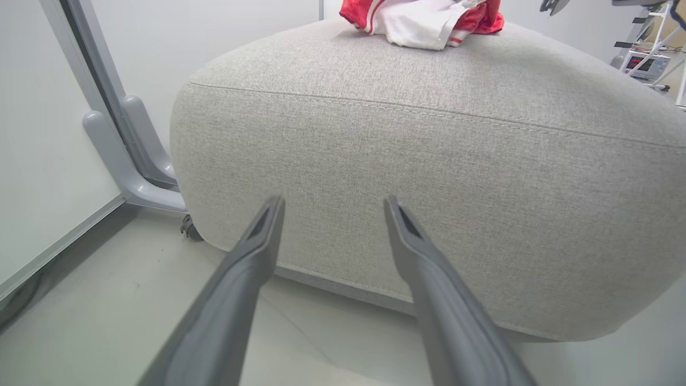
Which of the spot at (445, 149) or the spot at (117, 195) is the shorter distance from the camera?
spot at (445, 149)
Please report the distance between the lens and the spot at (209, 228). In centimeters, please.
34.8
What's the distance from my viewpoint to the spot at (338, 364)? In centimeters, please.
36.4
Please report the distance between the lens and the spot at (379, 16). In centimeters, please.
29.7
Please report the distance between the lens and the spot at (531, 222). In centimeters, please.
21.0
